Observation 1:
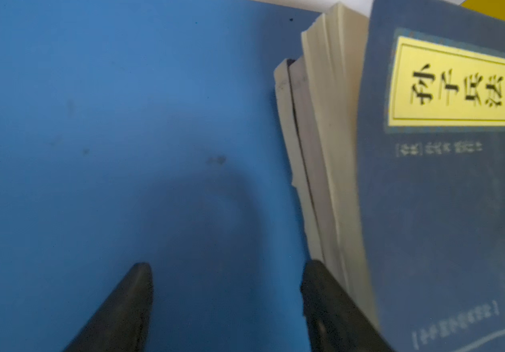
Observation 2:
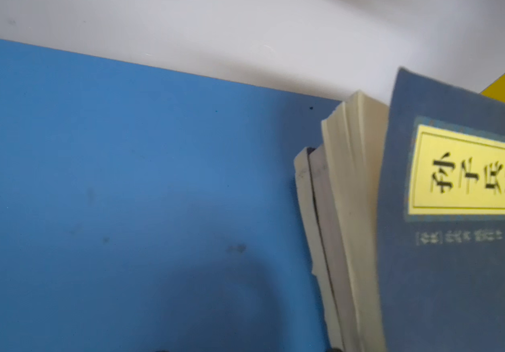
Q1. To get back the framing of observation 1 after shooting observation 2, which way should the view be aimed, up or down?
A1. down

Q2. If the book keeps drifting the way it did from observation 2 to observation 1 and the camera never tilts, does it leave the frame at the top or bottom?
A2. top

